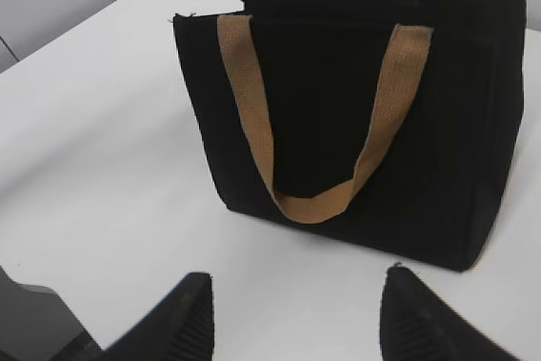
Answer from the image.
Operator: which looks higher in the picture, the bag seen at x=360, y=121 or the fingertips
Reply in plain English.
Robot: In the picture, the bag seen at x=360, y=121 appears higher than the fingertips.
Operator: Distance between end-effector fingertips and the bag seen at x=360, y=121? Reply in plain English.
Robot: About 22.1 cm straight-line.
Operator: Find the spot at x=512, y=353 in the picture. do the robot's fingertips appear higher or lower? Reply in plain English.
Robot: The robot's fingertips are higher in the picture.
